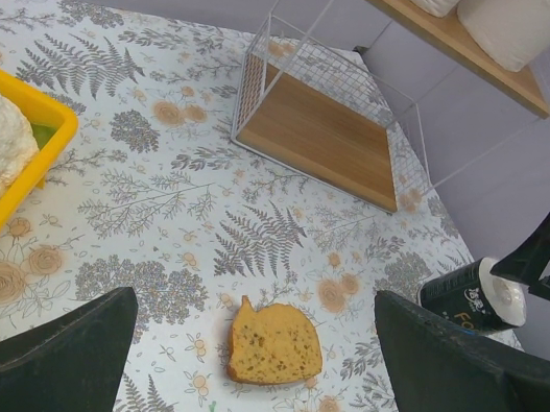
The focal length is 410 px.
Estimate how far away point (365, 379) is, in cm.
49.8
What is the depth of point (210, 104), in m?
0.566
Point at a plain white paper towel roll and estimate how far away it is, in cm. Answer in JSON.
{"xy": [512, 26], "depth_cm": 43.2}
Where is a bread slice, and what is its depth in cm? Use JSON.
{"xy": [273, 343], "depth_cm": 42.5}
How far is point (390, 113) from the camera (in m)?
0.823
